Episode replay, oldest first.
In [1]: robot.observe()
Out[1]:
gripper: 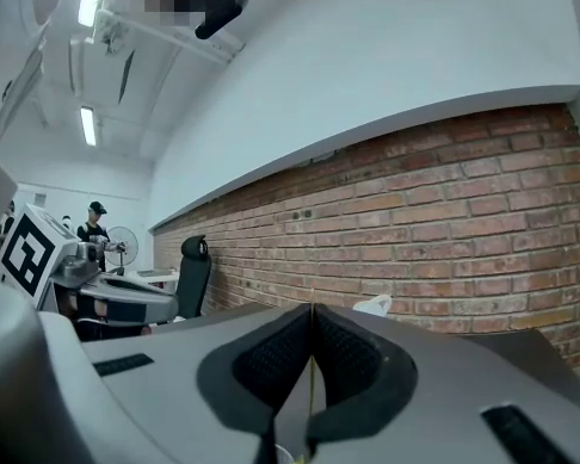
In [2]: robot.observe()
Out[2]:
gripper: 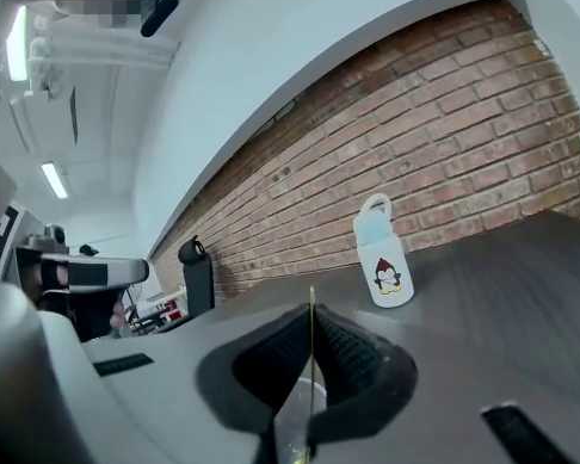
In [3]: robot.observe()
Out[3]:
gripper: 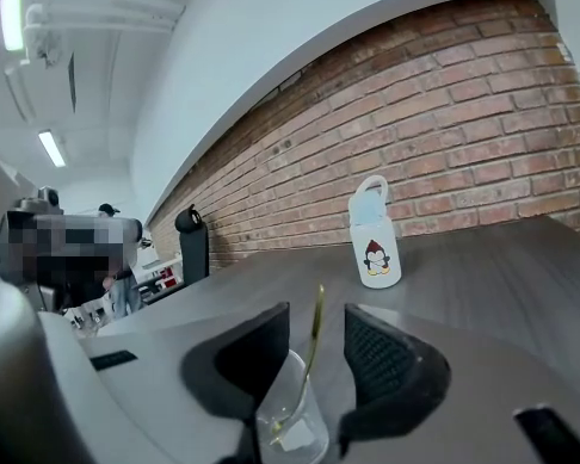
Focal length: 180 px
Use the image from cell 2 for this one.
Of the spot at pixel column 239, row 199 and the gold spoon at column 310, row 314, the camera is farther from the spot at pixel column 239, row 199.
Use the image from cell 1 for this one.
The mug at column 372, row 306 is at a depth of 32cm.
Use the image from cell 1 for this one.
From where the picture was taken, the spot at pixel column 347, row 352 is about 8cm away.
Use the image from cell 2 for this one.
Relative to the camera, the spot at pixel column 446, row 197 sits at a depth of 38cm.
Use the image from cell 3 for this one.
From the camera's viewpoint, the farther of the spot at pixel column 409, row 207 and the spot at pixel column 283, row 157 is the spot at pixel column 283, row 157.
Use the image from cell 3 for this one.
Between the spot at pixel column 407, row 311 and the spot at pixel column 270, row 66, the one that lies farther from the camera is the spot at pixel column 270, row 66.
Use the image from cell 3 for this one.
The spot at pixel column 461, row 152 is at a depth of 32cm.
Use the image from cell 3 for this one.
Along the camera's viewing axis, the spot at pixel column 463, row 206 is 36cm out.
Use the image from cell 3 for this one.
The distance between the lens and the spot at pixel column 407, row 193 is 45cm.
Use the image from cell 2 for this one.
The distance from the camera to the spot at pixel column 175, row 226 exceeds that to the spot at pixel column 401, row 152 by 135cm.
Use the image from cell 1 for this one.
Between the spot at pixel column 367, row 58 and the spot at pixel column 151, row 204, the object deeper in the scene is the spot at pixel column 151, row 204.
